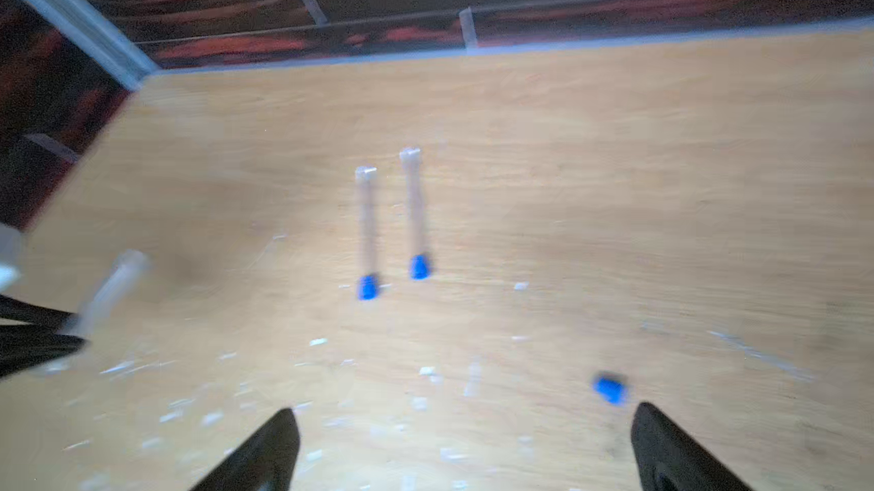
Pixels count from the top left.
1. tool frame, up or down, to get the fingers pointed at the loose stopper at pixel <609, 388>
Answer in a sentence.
Go down.
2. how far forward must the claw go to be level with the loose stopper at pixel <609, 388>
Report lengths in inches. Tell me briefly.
Close to 4.9 in.
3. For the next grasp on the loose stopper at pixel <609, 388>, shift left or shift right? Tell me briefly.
Hmm, right.
